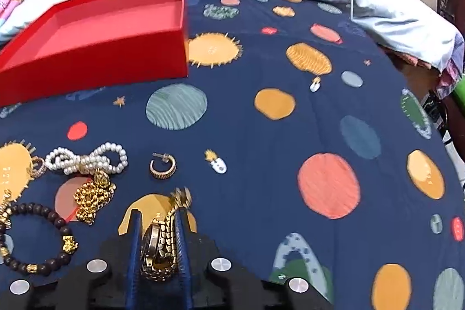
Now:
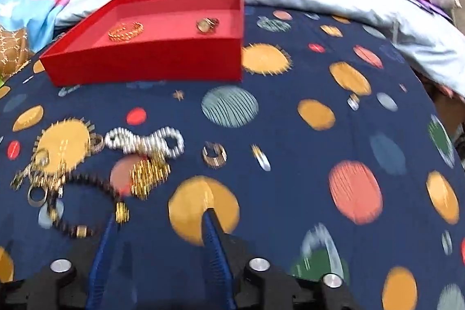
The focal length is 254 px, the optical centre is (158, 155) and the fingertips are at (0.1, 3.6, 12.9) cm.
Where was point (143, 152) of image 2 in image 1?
[85, 172]
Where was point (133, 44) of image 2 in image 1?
[71, 51]
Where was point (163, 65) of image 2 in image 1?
[104, 69]
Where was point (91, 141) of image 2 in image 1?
[33, 165]
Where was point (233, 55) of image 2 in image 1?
[176, 49]
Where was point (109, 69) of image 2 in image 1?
[46, 83]
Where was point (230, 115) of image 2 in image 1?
[177, 116]
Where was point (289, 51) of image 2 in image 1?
[239, 37]
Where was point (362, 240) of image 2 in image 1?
[342, 239]
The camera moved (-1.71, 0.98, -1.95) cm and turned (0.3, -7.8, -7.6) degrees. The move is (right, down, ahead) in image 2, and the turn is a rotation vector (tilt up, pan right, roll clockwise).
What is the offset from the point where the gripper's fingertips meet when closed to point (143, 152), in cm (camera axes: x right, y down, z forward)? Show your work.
Match in image 1: (85, 172)
Lens distortion: too large to triangulate
Depth by eye: about 20.0 cm
Right of the camera = (x - centre x) * depth / focal length = (143 - 158) * 20.0 / 254 = -1.2 cm
Down from the camera = (y - centre y) * depth / focal length = (152 - 155) * 20.0 / 254 = -0.2 cm
Offset = (right, down, depth) - fingertips = (-1.2, -0.2, 20.0) - (0.1, 3.6, 12.9) = (-1.3, -3.8, 7.1) cm
Between the fingers? no
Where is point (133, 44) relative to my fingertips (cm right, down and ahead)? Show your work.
Match in image 1: (71, 51)
Lens distortion: too large to triangulate
Depth by eye: about 23.3 cm
Right of the camera: about -2.5 cm
Down from the camera: about -11.0 cm
Offset = (right, down, depth) - fingertips = (-2.5, -11.0, 23.3) - (0.1, 3.6, 12.9) = (-2.6, -14.6, 10.4) cm
Between the fingers? no
